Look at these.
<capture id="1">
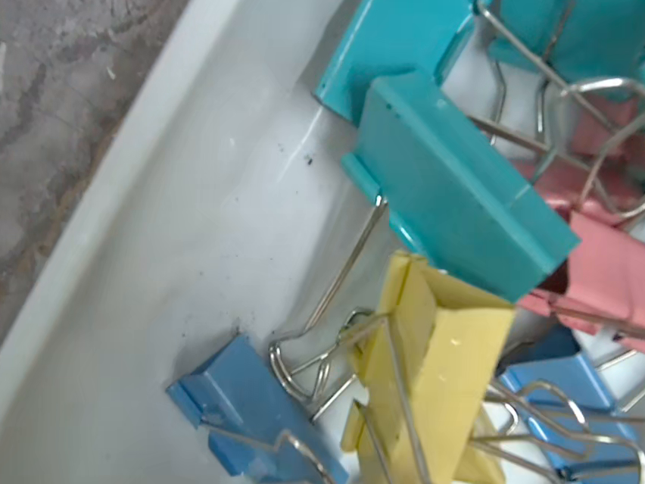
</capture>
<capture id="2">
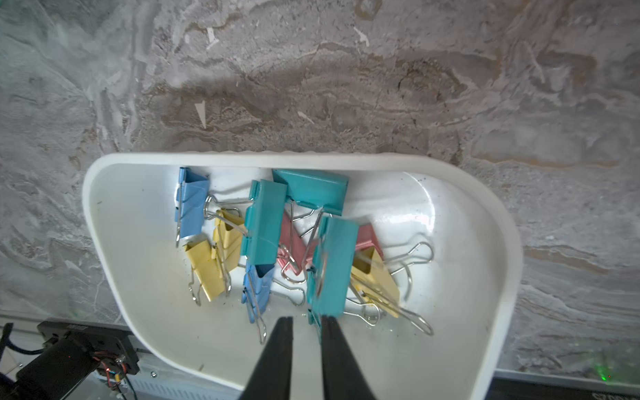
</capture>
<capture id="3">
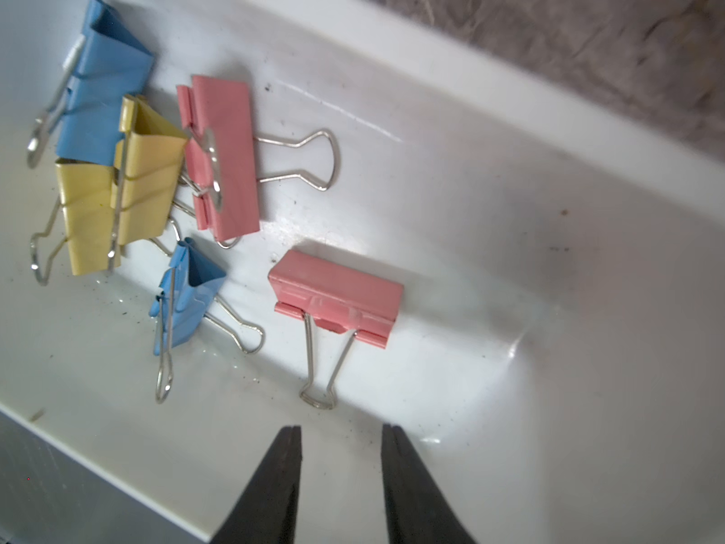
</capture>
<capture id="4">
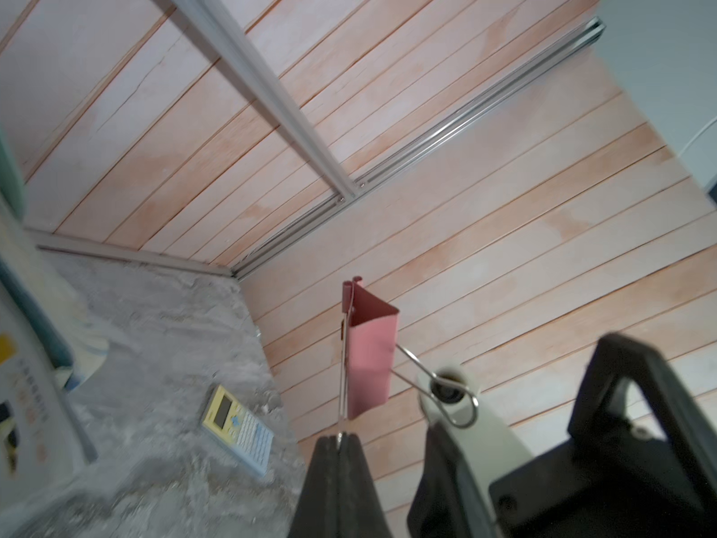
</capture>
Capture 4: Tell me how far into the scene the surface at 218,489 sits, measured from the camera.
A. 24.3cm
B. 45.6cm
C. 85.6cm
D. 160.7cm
B
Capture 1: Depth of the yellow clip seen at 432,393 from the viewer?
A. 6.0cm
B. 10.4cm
B
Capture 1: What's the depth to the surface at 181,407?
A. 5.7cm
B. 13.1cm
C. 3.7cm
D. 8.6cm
B
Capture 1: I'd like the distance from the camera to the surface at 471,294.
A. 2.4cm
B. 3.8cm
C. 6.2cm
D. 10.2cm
D
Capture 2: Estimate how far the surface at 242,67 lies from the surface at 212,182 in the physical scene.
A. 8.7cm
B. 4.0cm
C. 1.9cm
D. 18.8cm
A
